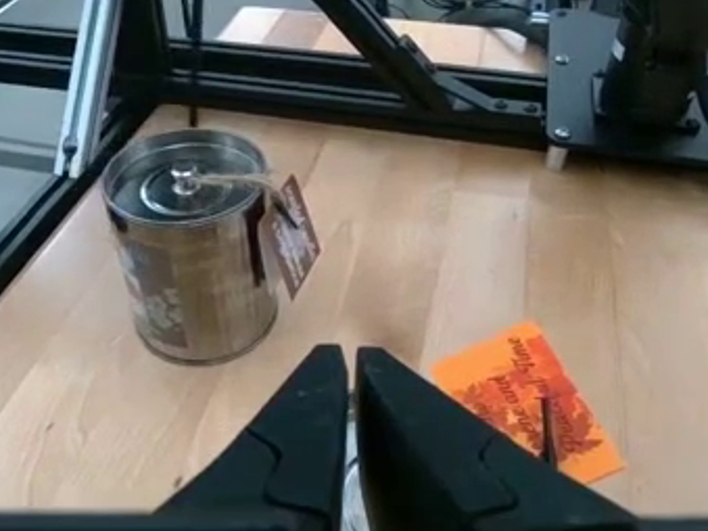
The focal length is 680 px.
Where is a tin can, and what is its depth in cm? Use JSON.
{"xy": [180, 199], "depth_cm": 29.5}
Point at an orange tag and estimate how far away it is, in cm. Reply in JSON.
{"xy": [506, 371], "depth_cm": 20.3}
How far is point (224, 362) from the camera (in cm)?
34.1
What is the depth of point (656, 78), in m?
0.420
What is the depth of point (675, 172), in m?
0.442
